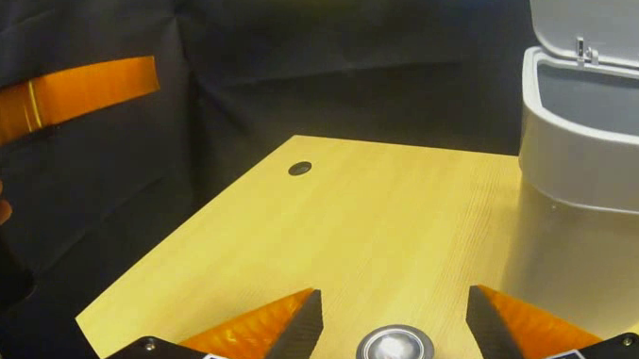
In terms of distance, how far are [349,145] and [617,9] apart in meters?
0.587

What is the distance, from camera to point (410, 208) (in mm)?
457

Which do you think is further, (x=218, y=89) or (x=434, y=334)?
(x=218, y=89)

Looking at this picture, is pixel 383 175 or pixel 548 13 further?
pixel 383 175

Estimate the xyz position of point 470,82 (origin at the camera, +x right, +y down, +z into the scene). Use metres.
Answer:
(0.292, -0.222, 0.518)

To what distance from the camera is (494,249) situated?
1.128 feet

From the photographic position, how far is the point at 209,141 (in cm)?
104.7

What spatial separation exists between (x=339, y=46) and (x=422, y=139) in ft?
1.023

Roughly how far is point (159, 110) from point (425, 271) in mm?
961

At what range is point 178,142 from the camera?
3.300 feet

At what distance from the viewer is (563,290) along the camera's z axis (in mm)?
160

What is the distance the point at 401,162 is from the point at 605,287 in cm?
45.8

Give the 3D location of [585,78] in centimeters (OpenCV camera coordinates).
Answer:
(24.2, -11.0, 18.6)

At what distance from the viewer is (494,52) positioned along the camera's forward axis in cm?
45.1

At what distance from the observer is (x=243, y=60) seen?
0.754 meters

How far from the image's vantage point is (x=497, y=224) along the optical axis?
14.80 inches

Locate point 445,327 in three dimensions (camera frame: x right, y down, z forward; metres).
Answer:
(0.126, 0.189, 0.276)

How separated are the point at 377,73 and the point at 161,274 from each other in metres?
0.620

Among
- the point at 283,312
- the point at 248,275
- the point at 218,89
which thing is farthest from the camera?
the point at 218,89

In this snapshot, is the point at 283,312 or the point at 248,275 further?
the point at 248,275

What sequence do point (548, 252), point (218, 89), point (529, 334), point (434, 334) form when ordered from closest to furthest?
point (529, 334) < point (548, 252) < point (434, 334) < point (218, 89)

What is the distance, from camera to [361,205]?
1.612ft
